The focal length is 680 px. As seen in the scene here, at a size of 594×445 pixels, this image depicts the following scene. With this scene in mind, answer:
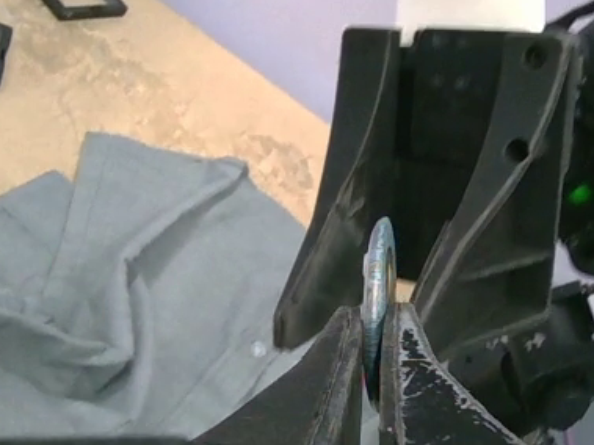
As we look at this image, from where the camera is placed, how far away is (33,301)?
1.368 feet

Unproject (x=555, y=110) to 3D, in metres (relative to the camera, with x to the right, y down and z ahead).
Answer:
(0.087, -0.038, 0.217)

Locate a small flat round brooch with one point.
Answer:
[376,276]

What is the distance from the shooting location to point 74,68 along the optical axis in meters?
0.574

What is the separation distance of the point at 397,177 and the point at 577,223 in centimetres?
12.3

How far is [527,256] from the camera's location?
0.728 ft

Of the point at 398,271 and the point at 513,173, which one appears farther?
the point at 398,271

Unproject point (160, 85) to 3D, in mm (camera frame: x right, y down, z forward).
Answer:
(-116, -121, 616)

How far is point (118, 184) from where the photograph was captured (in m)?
0.517

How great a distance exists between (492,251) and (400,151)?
62mm

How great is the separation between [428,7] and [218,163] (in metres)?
0.339

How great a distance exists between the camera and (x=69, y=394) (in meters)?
0.338

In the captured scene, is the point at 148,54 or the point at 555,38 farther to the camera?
the point at 148,54

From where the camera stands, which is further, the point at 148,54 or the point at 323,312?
the point at 148,54

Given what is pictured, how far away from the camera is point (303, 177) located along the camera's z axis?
0.643 m

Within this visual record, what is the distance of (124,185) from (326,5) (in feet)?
0.940

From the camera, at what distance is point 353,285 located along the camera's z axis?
231 millimetres

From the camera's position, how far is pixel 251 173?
60.8 centimetres
